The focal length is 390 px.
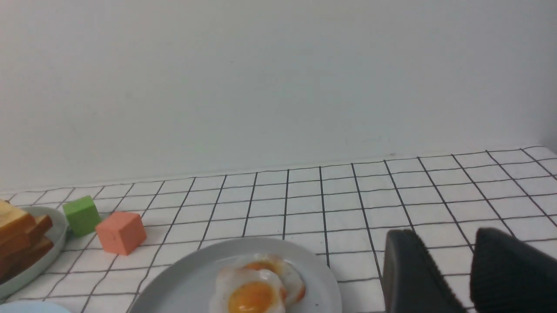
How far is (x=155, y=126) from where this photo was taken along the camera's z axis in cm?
58.2

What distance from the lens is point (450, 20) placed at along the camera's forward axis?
500 millimetres

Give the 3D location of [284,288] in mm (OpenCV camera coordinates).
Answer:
(-2, 112, 353)

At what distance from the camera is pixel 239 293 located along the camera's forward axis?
1.150 feet

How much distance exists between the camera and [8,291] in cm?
40.9

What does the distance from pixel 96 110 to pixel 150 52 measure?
4.89 inches

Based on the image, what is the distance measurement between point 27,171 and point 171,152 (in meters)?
0.238

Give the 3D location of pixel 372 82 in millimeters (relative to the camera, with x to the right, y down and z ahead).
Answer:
(116, -111, 539)

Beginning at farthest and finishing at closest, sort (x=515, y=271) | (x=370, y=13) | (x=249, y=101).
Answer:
(x=249, y=101) > (x=370, y=13) > (x=515, y=271)

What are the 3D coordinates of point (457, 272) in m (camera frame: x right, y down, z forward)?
(0.158, 0.101, 0.367)

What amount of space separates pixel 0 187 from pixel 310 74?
53.0cm

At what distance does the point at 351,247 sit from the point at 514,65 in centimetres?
33.3

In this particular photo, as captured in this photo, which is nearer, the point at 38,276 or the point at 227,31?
the point at 38,276

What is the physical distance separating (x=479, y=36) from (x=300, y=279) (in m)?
0.382

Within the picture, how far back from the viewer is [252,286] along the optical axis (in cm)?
35.5

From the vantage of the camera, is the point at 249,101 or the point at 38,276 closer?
the point at 38,276

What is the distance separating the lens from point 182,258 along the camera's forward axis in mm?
403

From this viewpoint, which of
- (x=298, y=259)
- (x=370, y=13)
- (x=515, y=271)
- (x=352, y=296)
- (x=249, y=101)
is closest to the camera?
(x=515, y=271)

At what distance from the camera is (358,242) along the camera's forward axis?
1.388ft

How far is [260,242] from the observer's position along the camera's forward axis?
0.418 metres

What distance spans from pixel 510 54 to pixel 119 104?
1.764 ft

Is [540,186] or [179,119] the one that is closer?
[540,186]

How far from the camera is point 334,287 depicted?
348 millimetres
